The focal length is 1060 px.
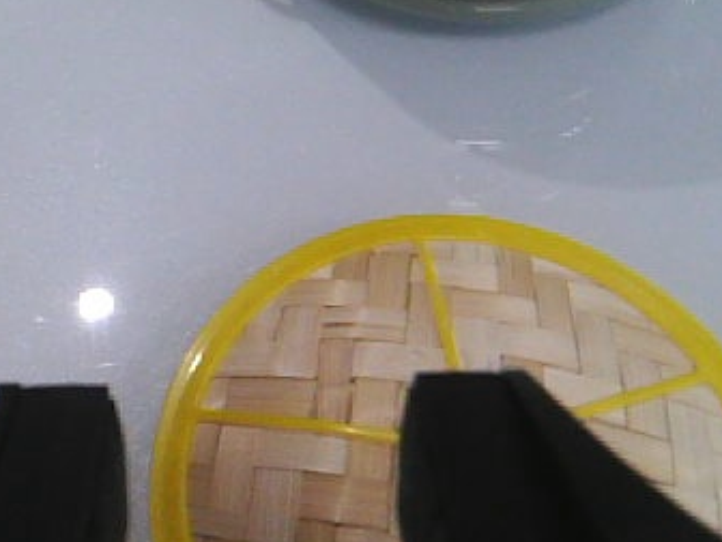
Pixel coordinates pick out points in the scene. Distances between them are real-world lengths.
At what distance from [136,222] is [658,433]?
22.4 centimetres

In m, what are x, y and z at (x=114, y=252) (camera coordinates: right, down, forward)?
(-0.105, -0.007, 0.447)

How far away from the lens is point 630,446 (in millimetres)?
377

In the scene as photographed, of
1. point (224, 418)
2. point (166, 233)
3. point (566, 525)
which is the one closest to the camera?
point (566, 525)

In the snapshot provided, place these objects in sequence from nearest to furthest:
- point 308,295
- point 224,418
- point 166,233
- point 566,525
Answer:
point 566,525
point 224,418
point 308,295
point 166,233

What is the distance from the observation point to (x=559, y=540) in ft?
0.308

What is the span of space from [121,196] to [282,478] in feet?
0.522

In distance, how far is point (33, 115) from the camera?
1.589ft

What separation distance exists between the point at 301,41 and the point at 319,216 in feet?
0.341

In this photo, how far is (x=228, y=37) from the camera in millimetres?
515

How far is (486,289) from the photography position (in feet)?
1.357

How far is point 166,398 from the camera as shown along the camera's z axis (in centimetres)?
39.5

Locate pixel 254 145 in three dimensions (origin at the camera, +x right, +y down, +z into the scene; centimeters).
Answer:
(-4.8, -5.7, 48.0)

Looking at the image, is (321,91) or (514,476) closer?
(514,476)

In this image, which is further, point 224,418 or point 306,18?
point 306,18

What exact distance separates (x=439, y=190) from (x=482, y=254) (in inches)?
2.14

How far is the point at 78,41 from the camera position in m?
0.510

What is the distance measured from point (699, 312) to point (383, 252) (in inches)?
5.02

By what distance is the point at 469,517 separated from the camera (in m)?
0.097

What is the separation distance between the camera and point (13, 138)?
477mm

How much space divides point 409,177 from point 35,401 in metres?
0.376

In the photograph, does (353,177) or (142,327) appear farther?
(353,177)

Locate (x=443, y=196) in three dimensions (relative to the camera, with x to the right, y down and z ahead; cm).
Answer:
(3.6, -3.3, 46.9)
